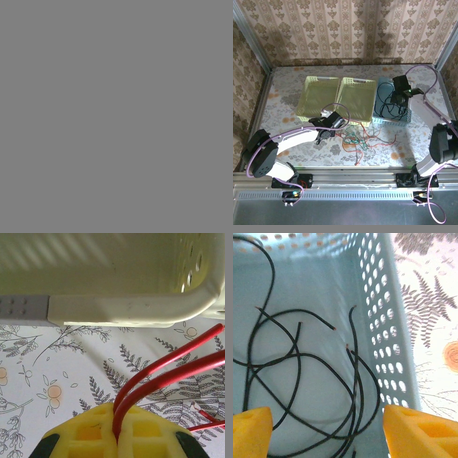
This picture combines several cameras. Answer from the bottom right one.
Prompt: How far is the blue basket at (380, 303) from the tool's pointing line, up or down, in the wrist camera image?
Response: 36 mm up

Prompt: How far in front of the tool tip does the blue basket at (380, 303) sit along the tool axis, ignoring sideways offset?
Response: 96 mm

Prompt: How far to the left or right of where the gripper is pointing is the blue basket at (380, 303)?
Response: 49 mm to the right

